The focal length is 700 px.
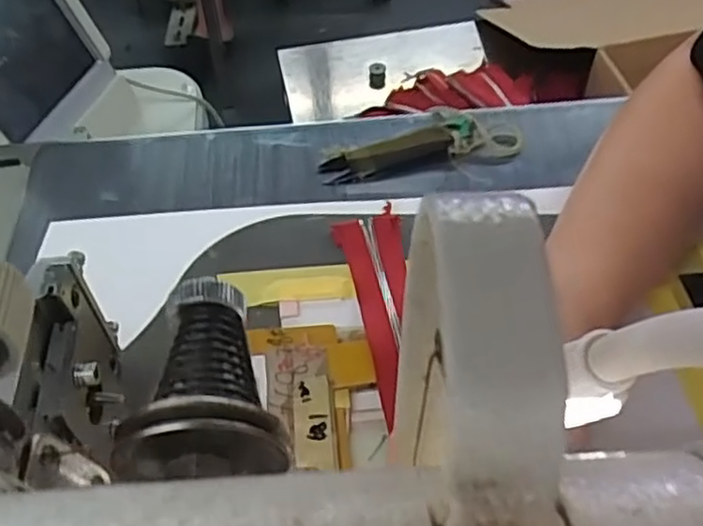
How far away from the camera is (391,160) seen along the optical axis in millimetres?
451

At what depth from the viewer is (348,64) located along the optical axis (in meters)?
0.999

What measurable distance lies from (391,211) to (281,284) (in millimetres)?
84

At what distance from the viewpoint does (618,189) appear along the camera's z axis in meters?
0.374

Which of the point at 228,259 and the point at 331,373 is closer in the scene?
the point at 331,373

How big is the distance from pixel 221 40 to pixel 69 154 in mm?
1651

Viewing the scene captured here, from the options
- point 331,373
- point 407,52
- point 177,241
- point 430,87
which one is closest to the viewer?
point 331,373

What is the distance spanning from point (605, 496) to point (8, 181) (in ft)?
1.622

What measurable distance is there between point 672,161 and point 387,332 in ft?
0.572

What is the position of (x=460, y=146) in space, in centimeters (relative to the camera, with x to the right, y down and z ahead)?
(7.1, -7.6, 46.0)

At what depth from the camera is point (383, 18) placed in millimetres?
2288

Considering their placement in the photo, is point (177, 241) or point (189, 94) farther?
point (189, 94)

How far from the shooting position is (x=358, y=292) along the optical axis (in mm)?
393

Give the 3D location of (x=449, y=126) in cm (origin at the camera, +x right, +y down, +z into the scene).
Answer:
(6.4, -9.0, 46.6)

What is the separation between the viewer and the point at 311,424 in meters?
0.334

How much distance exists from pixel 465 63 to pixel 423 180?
0.584 meters

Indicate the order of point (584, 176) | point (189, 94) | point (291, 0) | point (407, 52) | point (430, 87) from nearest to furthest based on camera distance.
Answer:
point (584, 176) → point (189, 94) → point (430, 87) → point (407, 52) → point (291, 0)

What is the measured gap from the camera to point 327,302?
38.7cm

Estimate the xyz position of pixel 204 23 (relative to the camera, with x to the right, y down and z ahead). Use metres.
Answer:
(-0.420, -0.684, 2.004)

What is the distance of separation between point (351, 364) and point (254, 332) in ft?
0.179

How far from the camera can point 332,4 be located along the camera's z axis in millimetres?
2163

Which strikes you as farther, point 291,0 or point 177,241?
point 291,0

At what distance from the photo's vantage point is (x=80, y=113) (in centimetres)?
64.4
